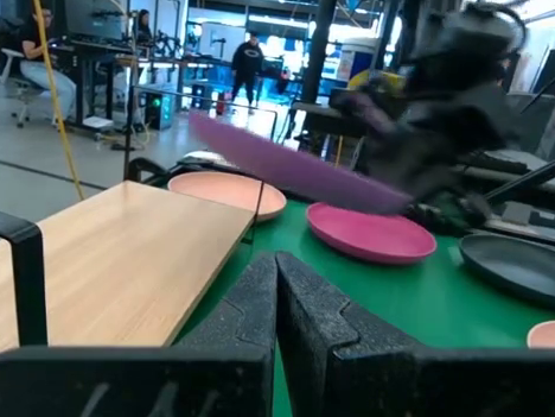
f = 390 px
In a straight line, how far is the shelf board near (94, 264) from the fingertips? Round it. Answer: 27cm.
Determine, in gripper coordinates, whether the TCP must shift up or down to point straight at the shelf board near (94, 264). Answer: Down.
